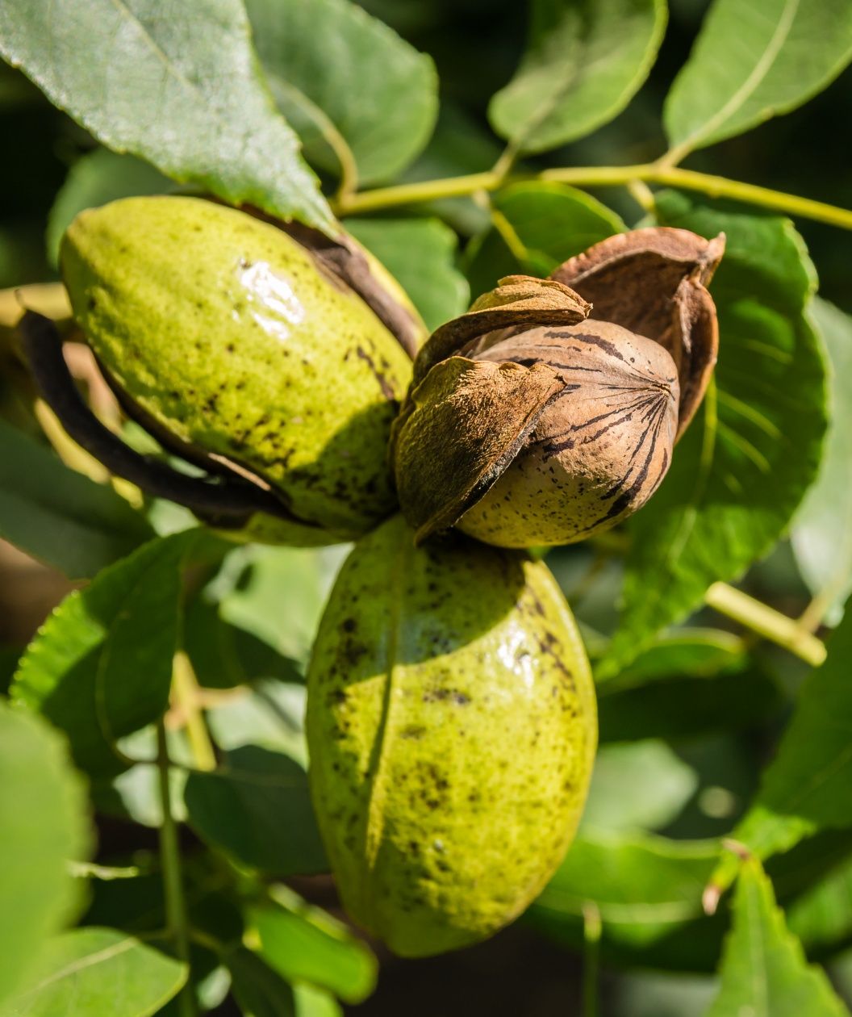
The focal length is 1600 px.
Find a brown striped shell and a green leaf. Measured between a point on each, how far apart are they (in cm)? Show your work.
Brown striped shell: pixel (561, 392), depth ≈ 16.4 cm
Green leaf: pixel (732, 433), depth ≈ 20.6 cm
Difference across the image ≈ 2.6 cm
Depth difference = 20.6 - 16.4 = 4.2 cm
Straight-line distance = √(difference across the image² + depth difference²) = √(2.6² + 4.2²) = 4.9 cm
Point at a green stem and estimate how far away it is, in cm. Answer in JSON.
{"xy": [766, 622], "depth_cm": 24.0}
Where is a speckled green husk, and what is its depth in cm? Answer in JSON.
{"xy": [448, 736], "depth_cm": 16.9}
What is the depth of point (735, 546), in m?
0.21
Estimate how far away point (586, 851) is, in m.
0.22
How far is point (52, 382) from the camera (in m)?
0.19
